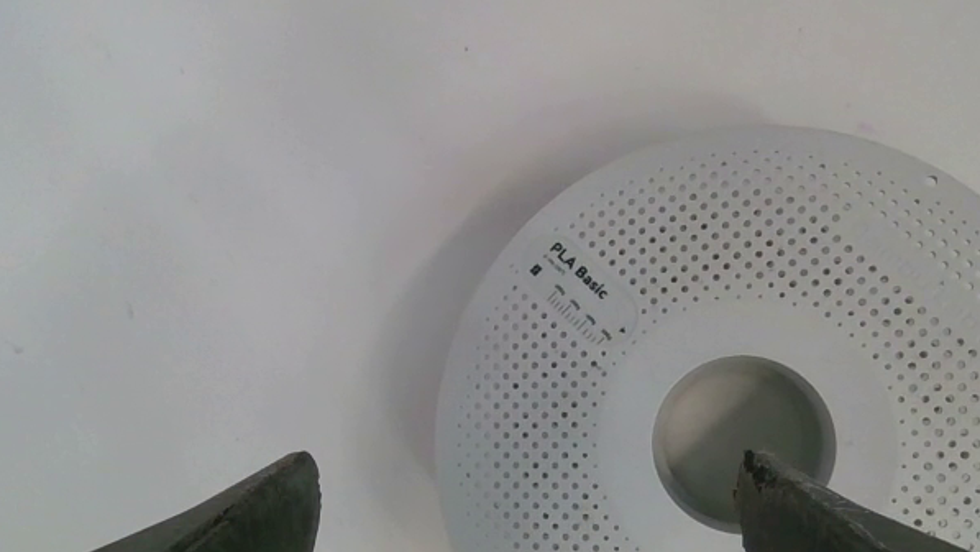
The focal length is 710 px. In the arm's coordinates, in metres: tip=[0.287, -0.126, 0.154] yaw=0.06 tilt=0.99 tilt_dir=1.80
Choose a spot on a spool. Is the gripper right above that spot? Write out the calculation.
Spool: at (764, 291)
Spot straight below the gripper: (589, 460)
Offset right in the image: about 0.054 m
Offset up in the image: about 0.051 m
Image right, in the arm's axes = (cos(yaw), sin(yaw)) = (cos(0.06), sin(0.06)) = (0.998, 0.060)
Image up, in the arm's axes = (-sin(yaw), cos(yaw)) = (-0.060, 0.998)
Move = offset right * image right + offset up * image up = 0.054 * (0.998, 0.060) + 0.051 * (-0.060, 0.998) = (0.051, 0.054) m
Goal = tip + move = (0.287, -0.126) + (0.051, 0.054) = (0.338, -0.072) m
Length of the move = sqrt(0.051^2 + 0.054^2) = 0.074 m
Lined up (within 0.02 m)? 0.074 >= 0.02, so no
